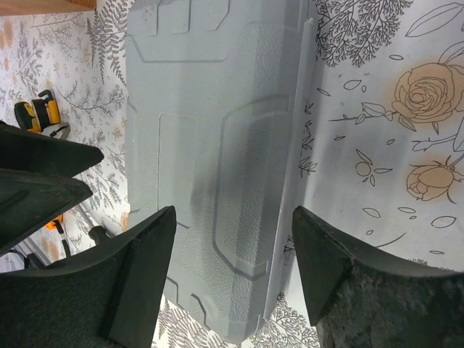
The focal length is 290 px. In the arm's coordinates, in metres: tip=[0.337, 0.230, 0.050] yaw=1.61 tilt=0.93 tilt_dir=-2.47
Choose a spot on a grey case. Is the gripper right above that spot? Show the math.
Grey case: at (214, 65)
Going straight down, the gripper lands at: (233, 212)
Gap right in the image ≈ -0.006 m
Gap up in the image ≈ 0.073 m
Image right, in the arm's axes = (cos(yaw), sin(yaw)) = (cos(1.61), sin(1.61)) = (-0.039, 0.999)
Image up, in the arm's axes = (-sin(yaw), cos(yaw)) = (-0.999, -0.039)
Move = gap right × image right + gap up × image up = -0.006 × (-0.039, 0.999) + 0.073 × (-0.999, -0.039) = (-0.073, -0.009) m
Goal = tip + move = (0.337, 0.230) + (-0.073, -0.009) = (0.264, 0.221) m
Length of the move = √((-0.073)² + (-0.009)²) = 0.074 m
Lined up (within 0.02 m)? 0.074 ≥ 0.02, so no
